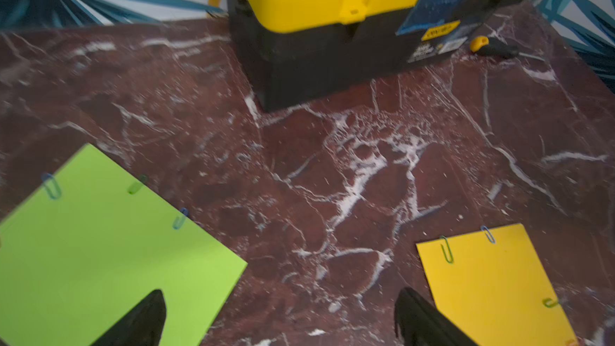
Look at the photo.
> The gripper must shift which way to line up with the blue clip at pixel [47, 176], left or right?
The blue clip at pixel [47, 176]? left.
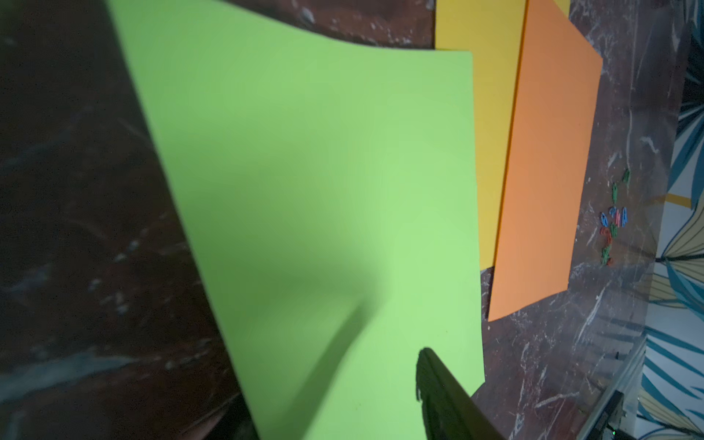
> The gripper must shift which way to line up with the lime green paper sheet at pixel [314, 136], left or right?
The lime green paper sheet at pixel [314, 136]? left.
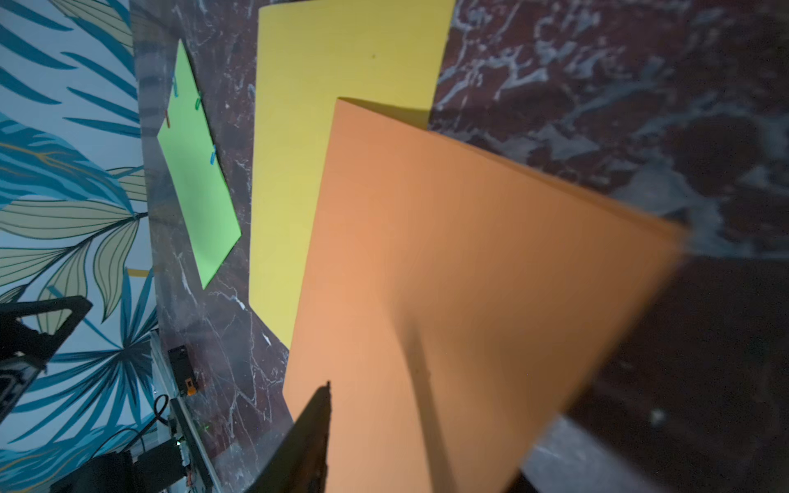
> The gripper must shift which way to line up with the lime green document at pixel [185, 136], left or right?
The lime green document at pixel [185, 136]? left.
